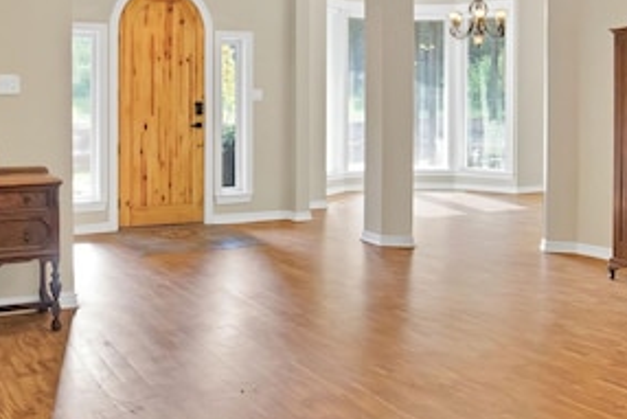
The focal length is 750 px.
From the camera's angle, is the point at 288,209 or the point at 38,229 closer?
the point at 38,229

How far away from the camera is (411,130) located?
6.44 meters

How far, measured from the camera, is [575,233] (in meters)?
6.41

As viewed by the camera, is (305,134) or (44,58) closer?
(44,58)

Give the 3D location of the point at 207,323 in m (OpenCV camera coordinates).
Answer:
(-0.60, 0.63, 4.26)

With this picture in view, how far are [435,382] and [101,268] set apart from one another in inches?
119

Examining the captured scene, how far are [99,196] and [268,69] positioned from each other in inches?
84.3

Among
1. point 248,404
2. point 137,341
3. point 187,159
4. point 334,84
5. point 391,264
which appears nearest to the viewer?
point 248,404

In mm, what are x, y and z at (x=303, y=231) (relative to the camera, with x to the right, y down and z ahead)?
(-108, 196, 7321)

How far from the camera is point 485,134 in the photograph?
11.0 metres

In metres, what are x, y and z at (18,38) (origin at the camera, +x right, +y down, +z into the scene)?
(-1.73, -1.00, 4.22)

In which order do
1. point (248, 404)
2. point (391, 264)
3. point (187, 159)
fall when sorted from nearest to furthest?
1. point (248, 404)
2. point (391, 264)
3. point (187, 159)

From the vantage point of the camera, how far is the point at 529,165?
10.8 m

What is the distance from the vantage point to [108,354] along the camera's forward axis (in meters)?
3.73

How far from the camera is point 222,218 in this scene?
303 inches

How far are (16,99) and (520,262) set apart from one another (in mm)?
3919

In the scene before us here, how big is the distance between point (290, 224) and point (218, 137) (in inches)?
45.4

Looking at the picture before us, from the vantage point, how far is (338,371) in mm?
3543

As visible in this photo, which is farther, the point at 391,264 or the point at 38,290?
the point at 391,264

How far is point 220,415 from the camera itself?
3035mm

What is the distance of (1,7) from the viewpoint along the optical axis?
416 centimetres

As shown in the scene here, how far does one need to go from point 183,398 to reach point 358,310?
5.27 ft

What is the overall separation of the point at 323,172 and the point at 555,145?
3.26 metres
